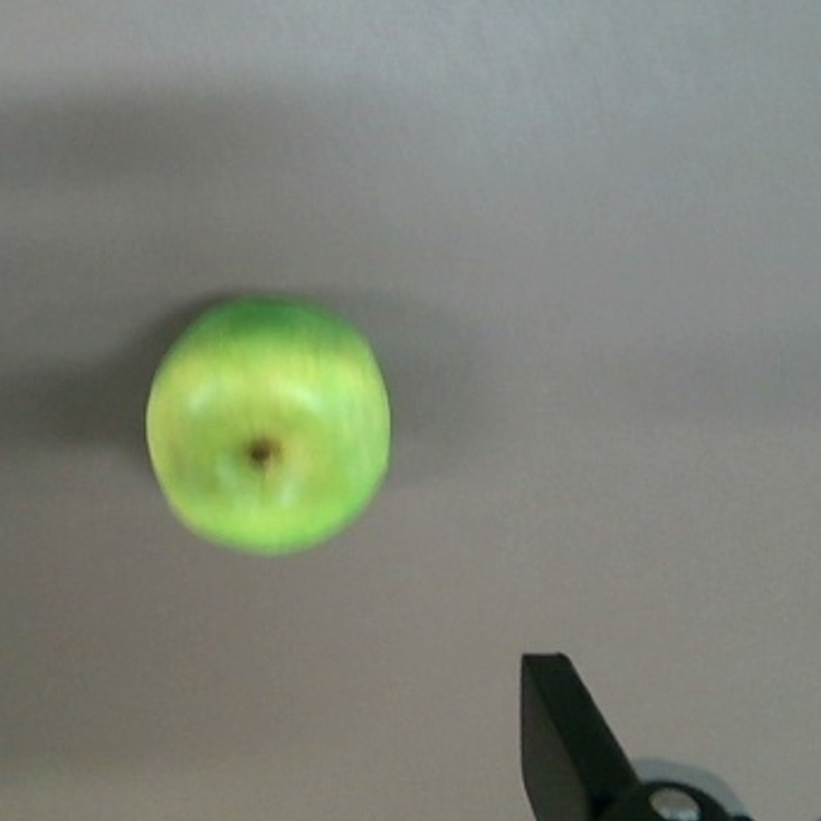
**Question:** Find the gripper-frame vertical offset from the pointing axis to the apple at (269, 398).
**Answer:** up 1.1 in

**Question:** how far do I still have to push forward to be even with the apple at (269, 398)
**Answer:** roughly 4.7 in

